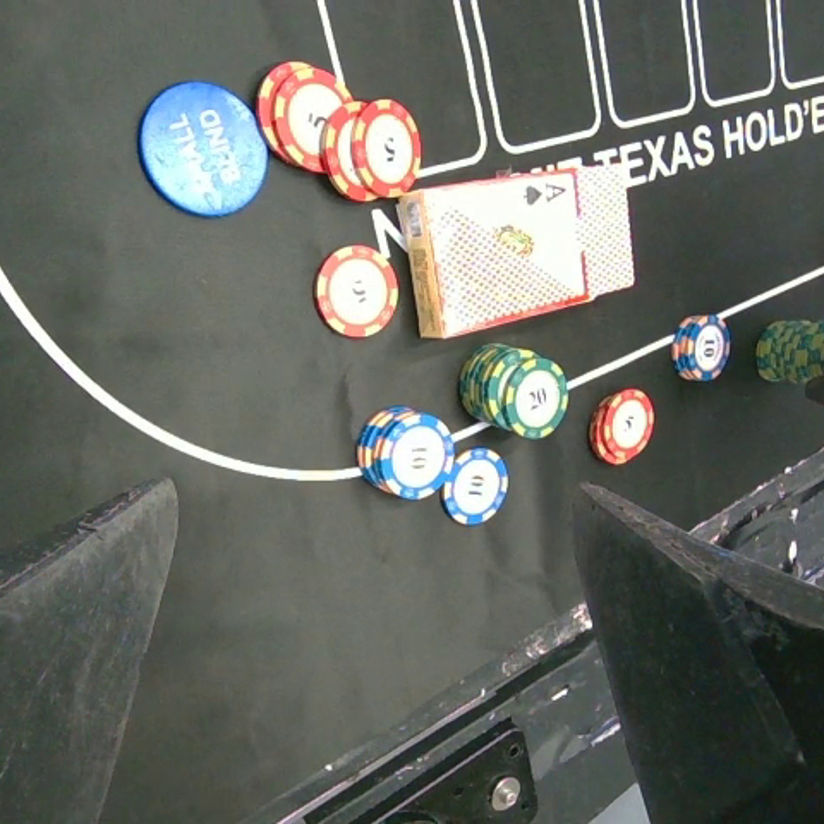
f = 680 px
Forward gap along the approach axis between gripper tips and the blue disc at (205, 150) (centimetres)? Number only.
16.0
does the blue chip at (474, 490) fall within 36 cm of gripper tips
yep
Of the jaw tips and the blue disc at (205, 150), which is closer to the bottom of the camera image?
the jaw tips
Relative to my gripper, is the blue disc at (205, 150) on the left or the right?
left
